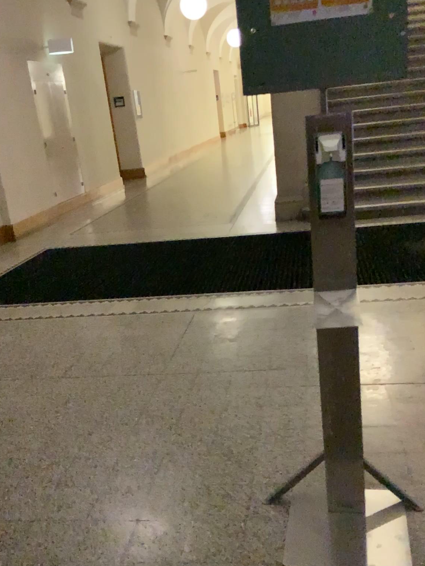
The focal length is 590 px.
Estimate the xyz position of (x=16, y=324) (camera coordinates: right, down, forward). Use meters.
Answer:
(-1.44, 0.31, 4.38)

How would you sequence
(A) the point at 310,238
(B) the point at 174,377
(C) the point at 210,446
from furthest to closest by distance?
(B) the point at 174,377 > (C) the point at 210,446 > (A) the point at 310,238

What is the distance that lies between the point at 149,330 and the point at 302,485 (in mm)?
2000

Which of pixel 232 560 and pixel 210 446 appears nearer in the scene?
pixel 232 560

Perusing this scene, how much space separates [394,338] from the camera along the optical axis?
337cm

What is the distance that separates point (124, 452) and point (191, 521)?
585 millimetres

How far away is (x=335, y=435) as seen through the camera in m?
1.99

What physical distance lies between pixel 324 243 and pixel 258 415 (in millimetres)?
1244

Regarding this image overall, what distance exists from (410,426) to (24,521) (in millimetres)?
1595

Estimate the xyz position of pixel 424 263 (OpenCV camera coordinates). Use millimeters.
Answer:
(1679, -156, 4609)

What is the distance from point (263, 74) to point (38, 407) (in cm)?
207

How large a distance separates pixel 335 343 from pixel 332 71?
825 millimetres

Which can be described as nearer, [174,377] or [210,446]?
[210,446]

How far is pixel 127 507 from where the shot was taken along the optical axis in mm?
2187

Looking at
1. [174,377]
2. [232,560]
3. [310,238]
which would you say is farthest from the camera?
[174,377]

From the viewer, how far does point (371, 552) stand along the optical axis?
1819 mm

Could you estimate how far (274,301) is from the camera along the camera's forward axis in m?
4.22

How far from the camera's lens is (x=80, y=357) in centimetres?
363

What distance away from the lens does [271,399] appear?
2870mm

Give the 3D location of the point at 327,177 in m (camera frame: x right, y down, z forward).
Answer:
(0.31, -0.29, 1.59)

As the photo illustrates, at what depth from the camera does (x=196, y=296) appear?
4579 millimetres

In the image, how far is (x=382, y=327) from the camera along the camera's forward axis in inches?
139
